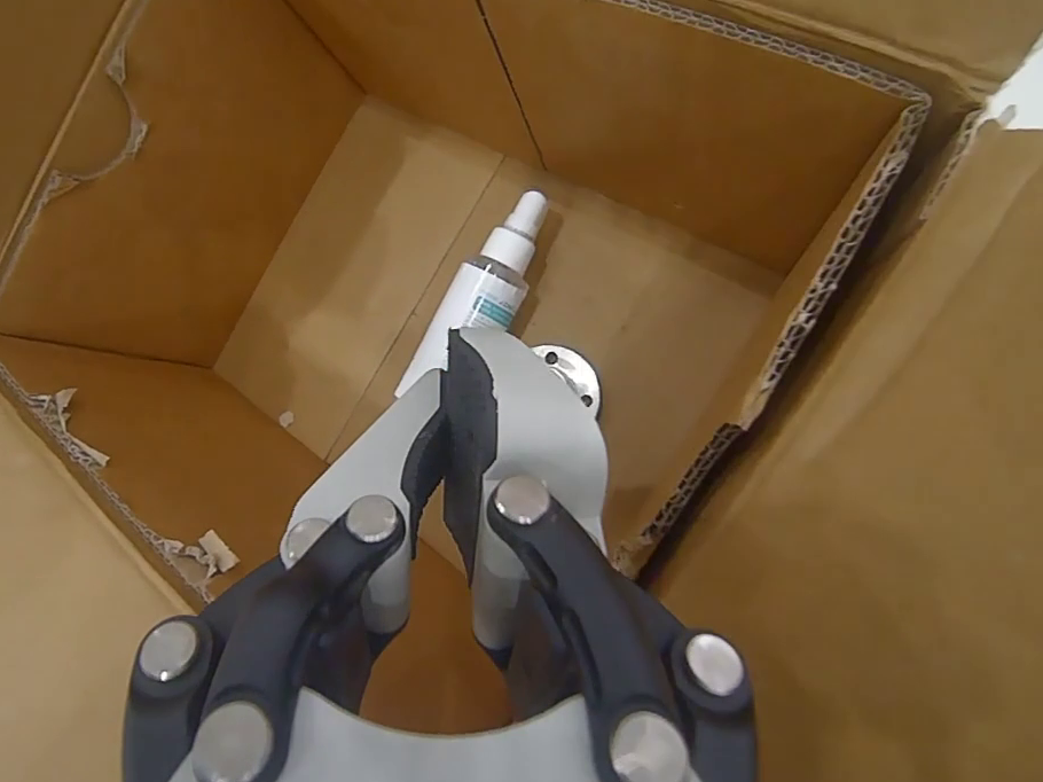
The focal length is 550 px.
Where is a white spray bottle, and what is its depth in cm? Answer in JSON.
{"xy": [487, 291], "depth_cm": 28.6}
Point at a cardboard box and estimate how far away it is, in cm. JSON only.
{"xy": [196, 153], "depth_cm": 28.5}
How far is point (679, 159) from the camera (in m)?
0.220
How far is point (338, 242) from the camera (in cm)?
36.0
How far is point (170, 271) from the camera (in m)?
0.313
